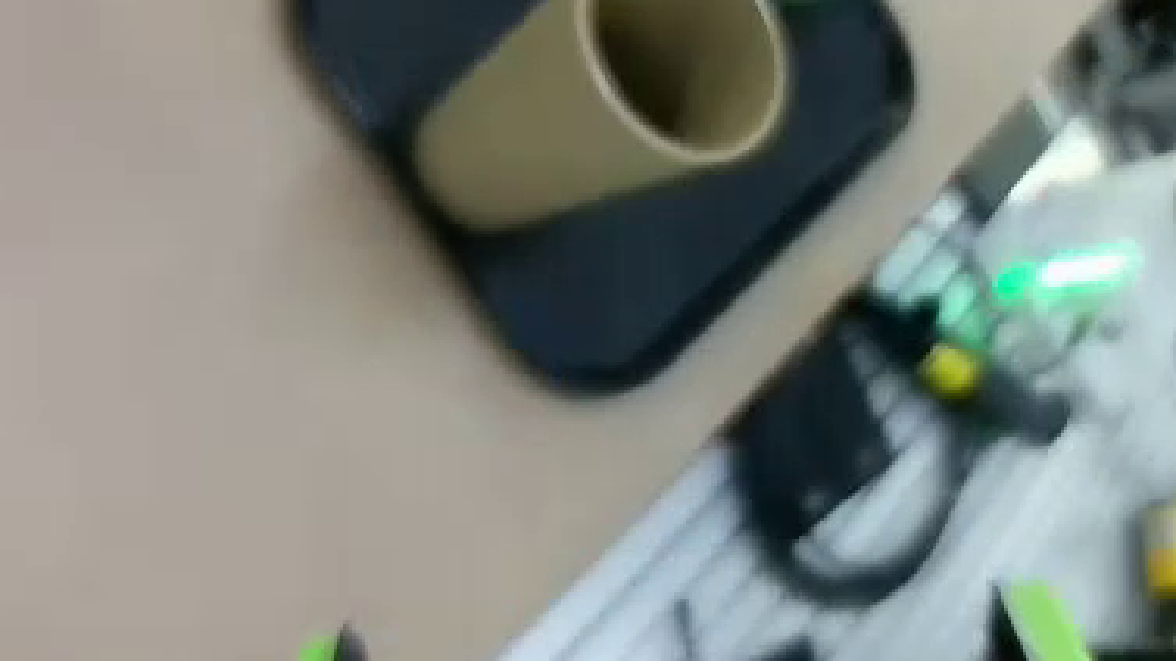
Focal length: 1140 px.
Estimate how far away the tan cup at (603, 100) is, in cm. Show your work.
True span ≈ 7.7 cm
Endpoints: (525, 20), (677, 176)
Span in pixels = sqrt((677 - 525)^2 + (176 - 20)^2) = 218 px
Distance from the camera = focal length * true span / span in pixels = 1140 * 7.7 / 218 = 40.3 cm
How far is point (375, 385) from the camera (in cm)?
46.5
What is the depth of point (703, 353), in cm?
55.4
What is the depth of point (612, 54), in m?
0.47
